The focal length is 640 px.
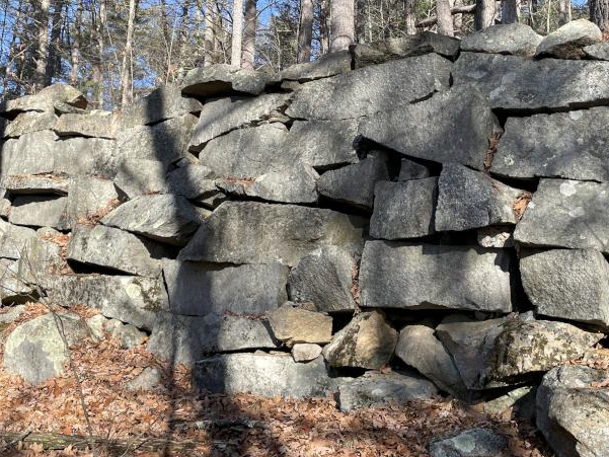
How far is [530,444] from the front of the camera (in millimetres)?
4984

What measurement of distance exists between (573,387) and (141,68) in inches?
1025

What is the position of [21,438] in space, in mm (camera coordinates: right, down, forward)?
(-2518, 1863, 5706)

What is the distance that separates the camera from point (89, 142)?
9650mm

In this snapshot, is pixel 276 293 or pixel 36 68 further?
pixel 36 68

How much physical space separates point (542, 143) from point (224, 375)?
3998 millimetres

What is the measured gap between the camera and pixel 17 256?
31.3ft

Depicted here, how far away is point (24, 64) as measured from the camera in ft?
86.0

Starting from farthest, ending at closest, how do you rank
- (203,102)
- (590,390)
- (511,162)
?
(203,102), (511,162), (590,390)

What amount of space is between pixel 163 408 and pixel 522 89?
484 centimetres

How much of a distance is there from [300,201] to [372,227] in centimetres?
102

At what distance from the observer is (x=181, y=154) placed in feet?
28.5

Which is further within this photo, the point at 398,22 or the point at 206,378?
the point at 398,22

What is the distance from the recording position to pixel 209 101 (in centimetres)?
882

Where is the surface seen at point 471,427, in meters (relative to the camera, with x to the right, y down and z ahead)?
(1.37, 1.63, 5.32)

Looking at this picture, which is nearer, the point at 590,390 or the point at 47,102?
the point at 590,390

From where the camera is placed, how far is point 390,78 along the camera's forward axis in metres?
7.20

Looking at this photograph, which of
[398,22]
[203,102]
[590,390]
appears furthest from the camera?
[398,22]

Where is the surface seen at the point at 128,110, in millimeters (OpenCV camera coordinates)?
(-2635, -1760, 9425)

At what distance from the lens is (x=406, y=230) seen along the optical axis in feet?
21.2

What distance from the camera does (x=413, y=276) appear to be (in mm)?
6340

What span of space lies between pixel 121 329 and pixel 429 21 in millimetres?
6790

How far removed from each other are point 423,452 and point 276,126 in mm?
4400
